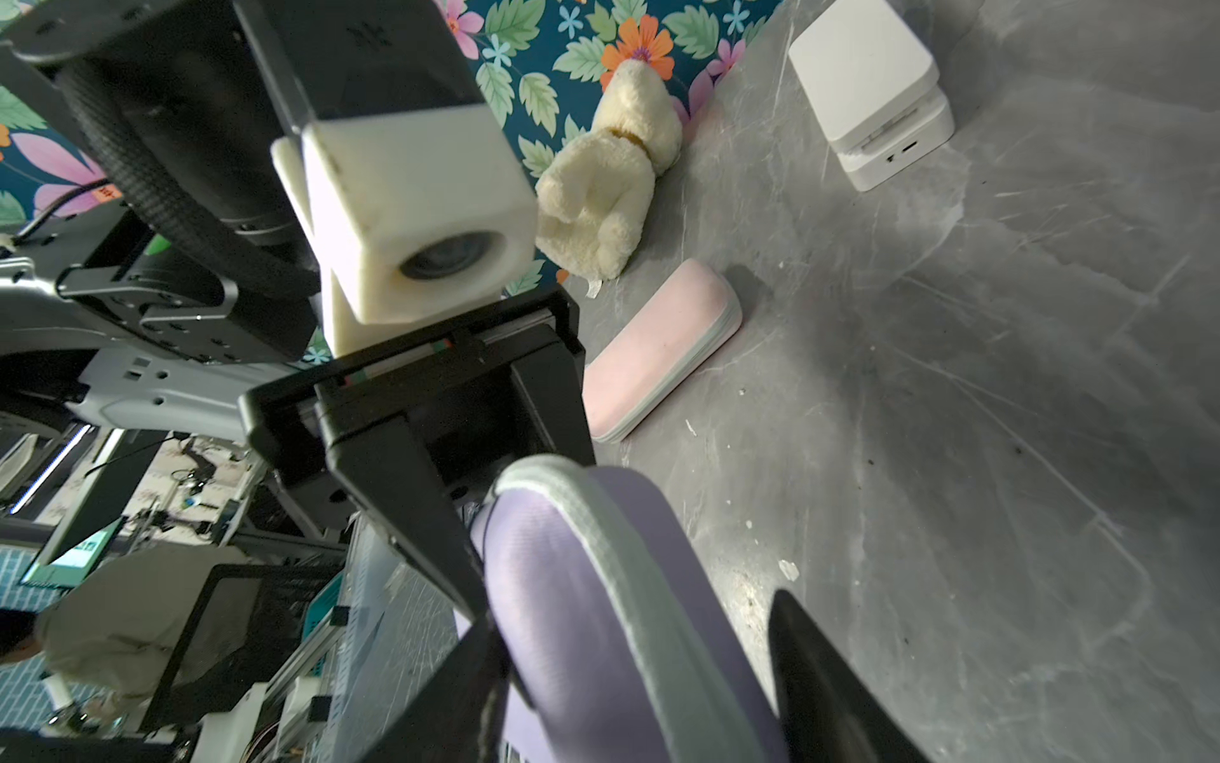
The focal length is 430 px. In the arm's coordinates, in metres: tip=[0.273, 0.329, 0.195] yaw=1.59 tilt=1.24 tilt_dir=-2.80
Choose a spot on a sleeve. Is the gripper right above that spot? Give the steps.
Sleeve: at (593, 594)
Spot straight below the gripper: (893, 673)
Gap right in the image ≈ 0.015 m, after correcting for the viewing angle (in raw pixels, the point is left of the landing spot)
Gap up in the image ≈ -0.002 m
Image right, in the arm's axes = (cos(yaw), sin(yaw)) = (cos(1.59), sin(1.59)) = (-0.019, 1.000)
Image up, in the arm's axes = (-sin(yaw), cos(yaw)) = (-1.000, -0.019)
Move = gap right × image right + gap up × image up = 0.015 × (-0.019, 1.000) + (-0.002) × (-1.000, -0.019) = (0.002, 0.015) m
Target = tip + move = (0.273, 0.329) + (0.002, 0.015) = (0.275, 0.344) m
Length of the move = √(0.002² + 0.015²) = 0.015 m
Lined up (within 0.02 m)? 0.015 < 0.02, so yes
